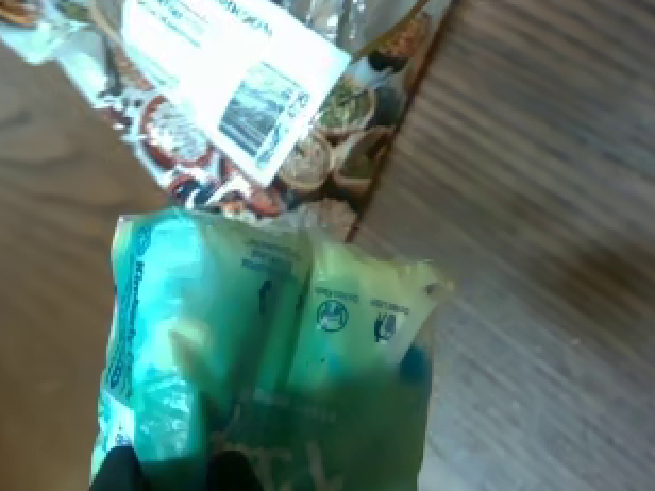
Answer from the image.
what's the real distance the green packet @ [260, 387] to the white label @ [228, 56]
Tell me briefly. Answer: Around 8 cm.
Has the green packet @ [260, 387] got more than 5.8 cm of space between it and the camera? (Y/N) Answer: Y.
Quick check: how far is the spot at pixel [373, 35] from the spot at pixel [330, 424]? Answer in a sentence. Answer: My estimate is 8 cm.
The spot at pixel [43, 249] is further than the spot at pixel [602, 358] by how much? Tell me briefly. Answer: Approximately 9 cm.
